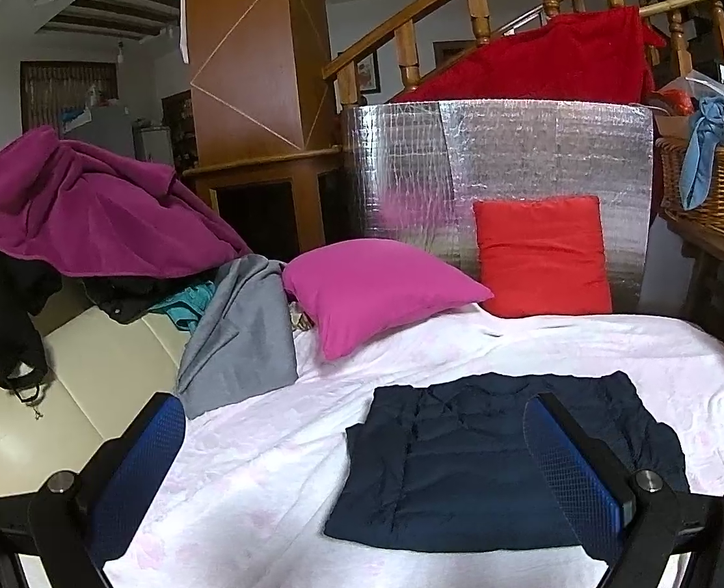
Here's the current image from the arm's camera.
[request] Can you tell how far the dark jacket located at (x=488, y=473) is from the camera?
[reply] 451mm
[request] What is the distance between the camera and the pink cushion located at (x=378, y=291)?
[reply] 815mm
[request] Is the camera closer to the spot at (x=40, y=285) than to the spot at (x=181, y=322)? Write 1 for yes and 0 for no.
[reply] 1
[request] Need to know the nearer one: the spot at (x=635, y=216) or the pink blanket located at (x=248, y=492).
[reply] the pink blanket located at (x=248, y=492)
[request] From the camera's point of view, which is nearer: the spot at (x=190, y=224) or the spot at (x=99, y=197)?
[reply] the spot at (x=99, y=197)
